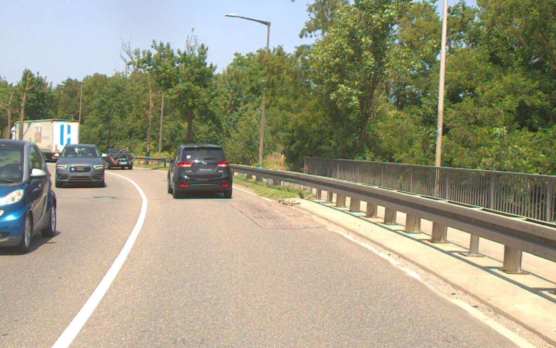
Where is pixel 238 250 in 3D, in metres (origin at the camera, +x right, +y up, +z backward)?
(-0.56, -1.05, -10.76)

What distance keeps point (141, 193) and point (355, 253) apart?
1505 cm

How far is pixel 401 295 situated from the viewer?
7.70 meters

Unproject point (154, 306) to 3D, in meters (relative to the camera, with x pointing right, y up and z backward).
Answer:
(-1.17, -1.19, -7.04)

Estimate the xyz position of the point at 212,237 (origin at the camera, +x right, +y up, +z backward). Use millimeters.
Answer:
(-1078, -1000, -12220)

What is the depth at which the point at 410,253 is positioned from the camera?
10.2 m

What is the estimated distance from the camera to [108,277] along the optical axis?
8.48 m

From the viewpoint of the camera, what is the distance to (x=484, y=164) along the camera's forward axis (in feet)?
58.4

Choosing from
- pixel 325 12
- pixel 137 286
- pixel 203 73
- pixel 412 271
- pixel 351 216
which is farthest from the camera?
pixel 203 73

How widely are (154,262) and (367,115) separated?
20018 millimetres

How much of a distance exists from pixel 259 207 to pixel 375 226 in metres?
6.21

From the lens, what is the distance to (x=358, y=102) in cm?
2668

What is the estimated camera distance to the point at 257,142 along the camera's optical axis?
53.4m

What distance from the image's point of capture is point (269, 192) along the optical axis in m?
23.1

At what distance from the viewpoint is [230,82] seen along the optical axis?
2370 inches

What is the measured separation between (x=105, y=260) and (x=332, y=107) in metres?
19.9

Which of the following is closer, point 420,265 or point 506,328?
point 506,328

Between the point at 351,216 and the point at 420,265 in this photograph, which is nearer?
the point at 420,265

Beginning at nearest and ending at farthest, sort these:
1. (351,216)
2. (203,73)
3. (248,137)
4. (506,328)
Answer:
1. (506,328)
2. (351,216)
3. (203,73)
4. (248,137)

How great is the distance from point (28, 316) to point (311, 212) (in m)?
10.9

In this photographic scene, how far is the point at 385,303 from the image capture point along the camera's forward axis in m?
7.23

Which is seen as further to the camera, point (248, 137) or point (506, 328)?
point (248, 137)

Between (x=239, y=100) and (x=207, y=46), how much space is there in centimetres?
1346
